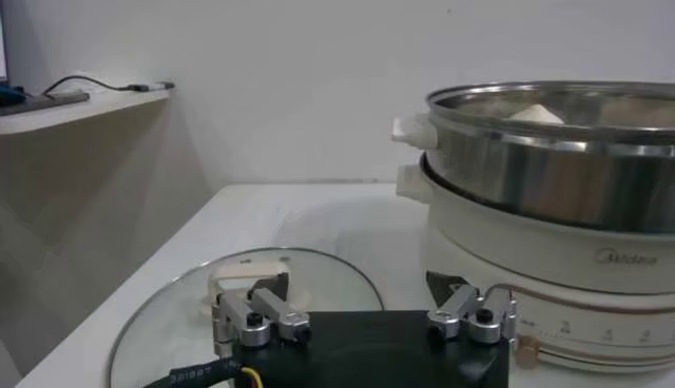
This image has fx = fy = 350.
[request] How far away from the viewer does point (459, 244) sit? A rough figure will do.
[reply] 0.34 meters
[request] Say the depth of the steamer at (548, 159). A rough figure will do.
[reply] 0.24 meters
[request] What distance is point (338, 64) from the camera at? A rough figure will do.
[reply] 0.66 meters
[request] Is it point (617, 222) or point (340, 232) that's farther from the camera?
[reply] point (340, 232)
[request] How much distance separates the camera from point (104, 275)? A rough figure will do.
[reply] 0.89 meters
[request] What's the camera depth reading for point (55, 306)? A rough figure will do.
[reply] 0.95 meters
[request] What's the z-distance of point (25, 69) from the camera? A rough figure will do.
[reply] 0.71 meters
